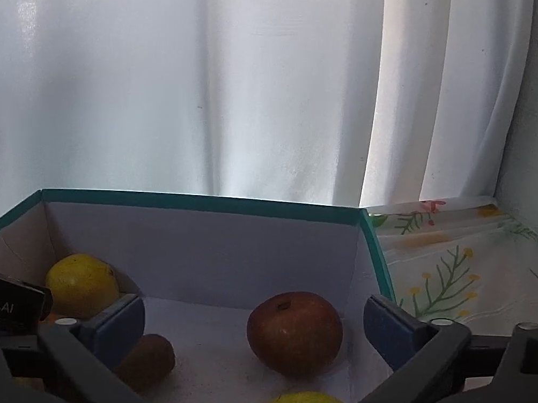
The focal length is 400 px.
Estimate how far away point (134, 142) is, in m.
0.404
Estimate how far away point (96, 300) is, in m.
0.313
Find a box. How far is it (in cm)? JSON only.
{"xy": [203, 261], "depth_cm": 32.9}
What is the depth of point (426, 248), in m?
0.417
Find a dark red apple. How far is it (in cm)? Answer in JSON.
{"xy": [293, 331], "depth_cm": 25.9}
